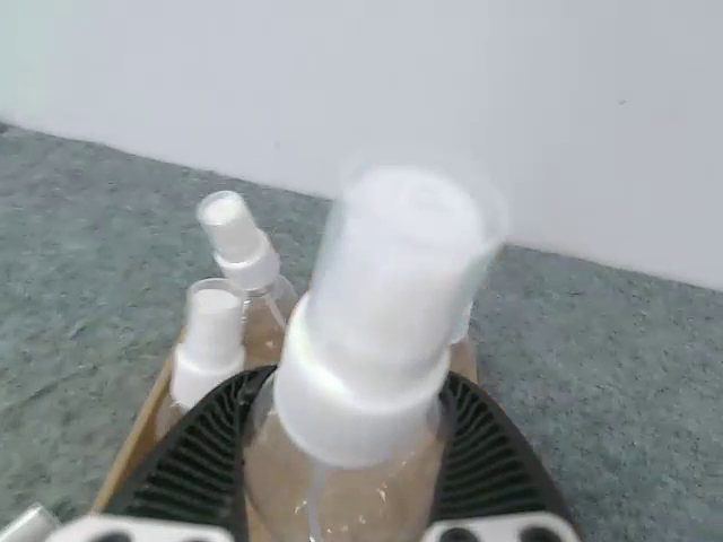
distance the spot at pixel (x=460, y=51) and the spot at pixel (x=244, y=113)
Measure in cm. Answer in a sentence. The vector from the spot at pixel (x=460, y=51) to the spot at pixel (x=244, y=113) has a length of 16.2 cm.
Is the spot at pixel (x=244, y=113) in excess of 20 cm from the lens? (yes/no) yes
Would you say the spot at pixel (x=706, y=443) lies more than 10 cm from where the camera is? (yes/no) yes
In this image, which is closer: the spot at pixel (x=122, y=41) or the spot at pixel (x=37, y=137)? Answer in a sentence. In this photo, of the spot at pixel (x=122, y=41) and the spot at pixel (x=37, y=137), the one closer to the camera is the spot at pixel (x=122, y=41).
